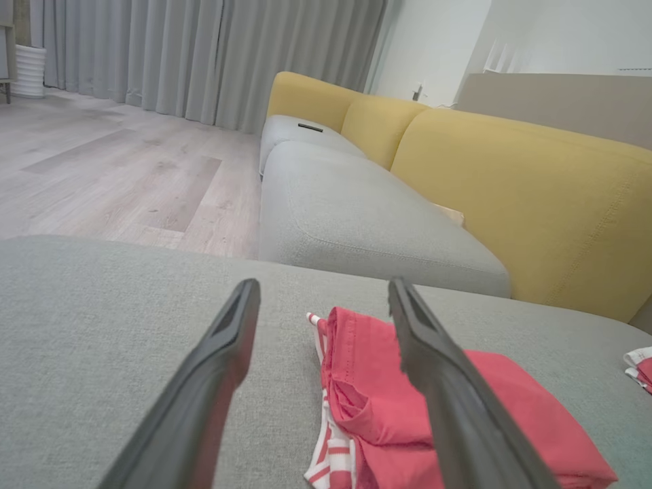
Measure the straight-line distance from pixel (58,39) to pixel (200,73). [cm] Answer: 126.6
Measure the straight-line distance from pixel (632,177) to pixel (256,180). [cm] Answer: 177.2
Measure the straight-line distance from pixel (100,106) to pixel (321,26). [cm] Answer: 217.4
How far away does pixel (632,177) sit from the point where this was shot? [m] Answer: 0.656
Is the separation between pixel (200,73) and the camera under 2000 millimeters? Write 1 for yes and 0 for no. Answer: 0
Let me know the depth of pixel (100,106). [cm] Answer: 283.0
